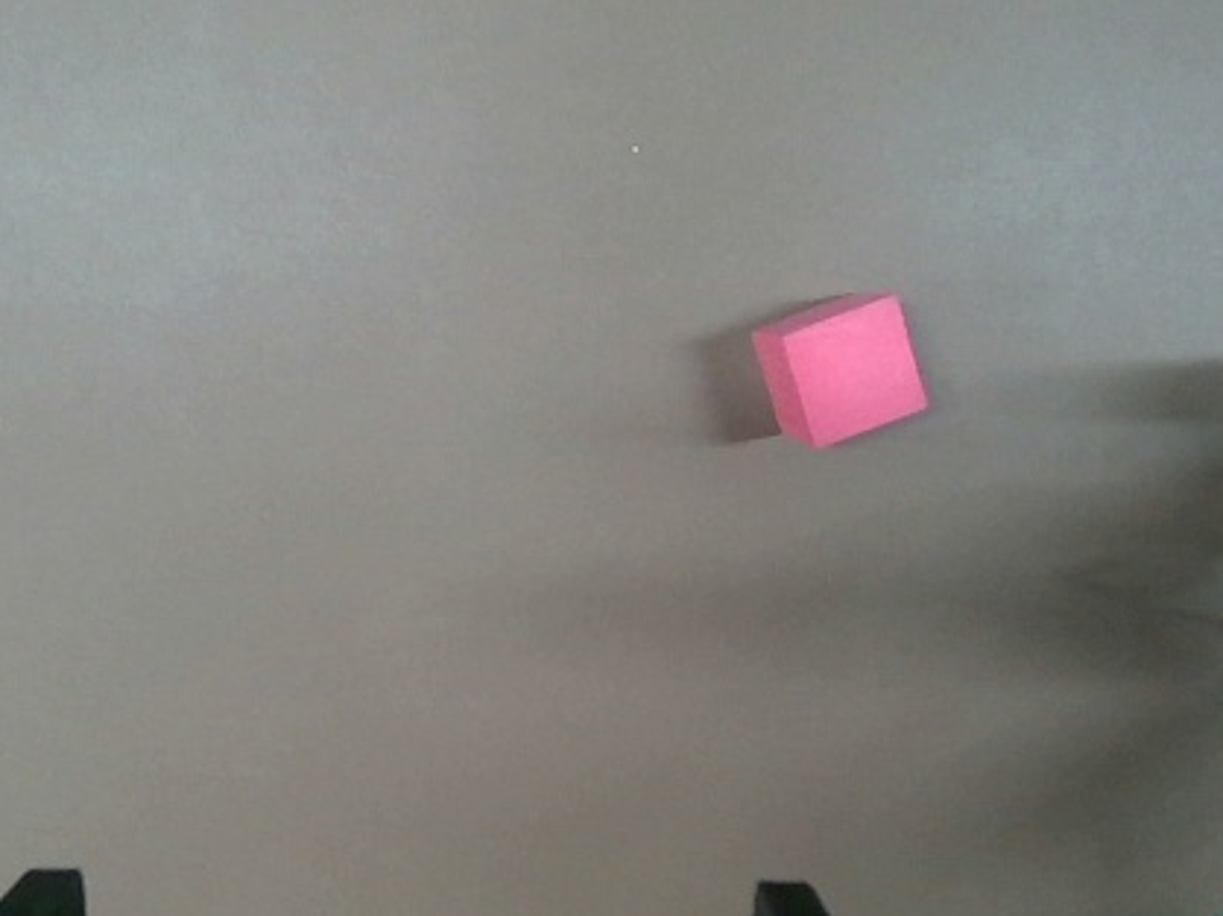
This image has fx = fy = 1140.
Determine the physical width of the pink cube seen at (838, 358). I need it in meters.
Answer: 0.071 meters.
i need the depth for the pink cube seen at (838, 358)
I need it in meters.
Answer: 0.554 meters.
